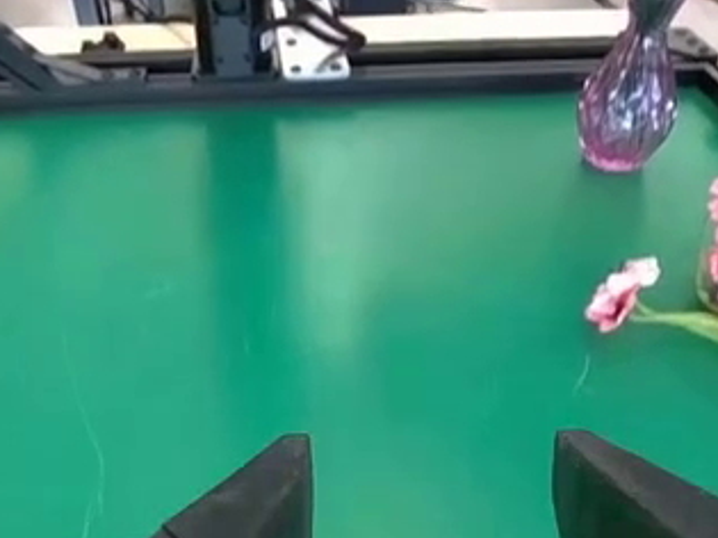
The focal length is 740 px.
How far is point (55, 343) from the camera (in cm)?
36.1
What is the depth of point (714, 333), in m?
0.36
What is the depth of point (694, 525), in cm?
7.5
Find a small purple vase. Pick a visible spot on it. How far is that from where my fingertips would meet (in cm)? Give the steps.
Where the fingertips would meet: pixel (422, 469), depth ≈ 10.9 cm
Small purple vase: pixel (630, 90), depth ≈ 45.5 cm
Ahead = object depth − fingertip depth = 45.5 − 10.9 = 34.6 cm
Right of the fingertips ≈ 16.2 cm
Down from the fingertips ≈ -17.5 cm
Total distance = √(ahead² + right² + down²) = √(34.6² + 16.2² + (-17.5)²) = 42.0 cm
